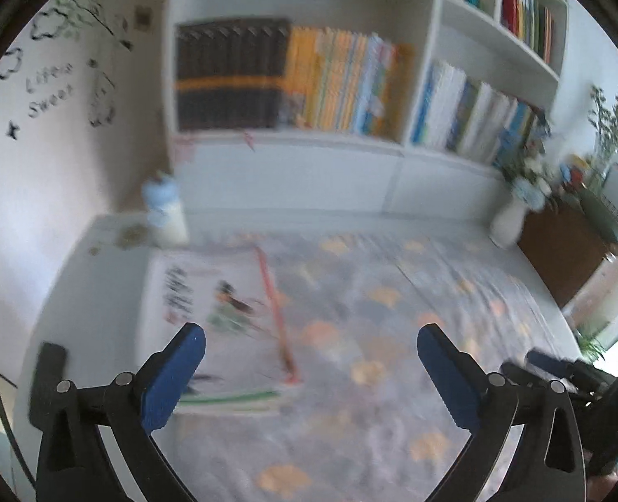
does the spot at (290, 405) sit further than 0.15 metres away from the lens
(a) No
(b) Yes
(b)

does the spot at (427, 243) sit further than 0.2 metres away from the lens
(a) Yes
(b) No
(a)

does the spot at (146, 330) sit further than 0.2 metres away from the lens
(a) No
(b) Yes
(b)

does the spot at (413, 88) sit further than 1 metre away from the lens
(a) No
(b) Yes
(a)

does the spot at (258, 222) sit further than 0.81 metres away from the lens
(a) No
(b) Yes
(a)

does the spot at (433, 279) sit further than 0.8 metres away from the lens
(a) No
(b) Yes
(a)

